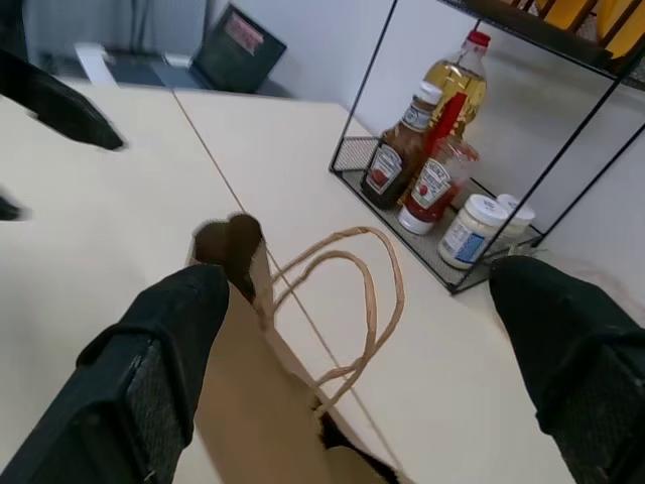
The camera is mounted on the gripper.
- the point at [596, 251] depth from viewpoint: 56.3cm
- camera-to-point at [462, 101] distance: 55.9cm
- farther item, the point at [321, 342] vs the point at [414, 191]: the point at [414, 191]
- spatial distance the point at [414, 191] to the point at [596, 251]: 27.0cm
- distance from camera to the point at [139, 405]: 6.0cm
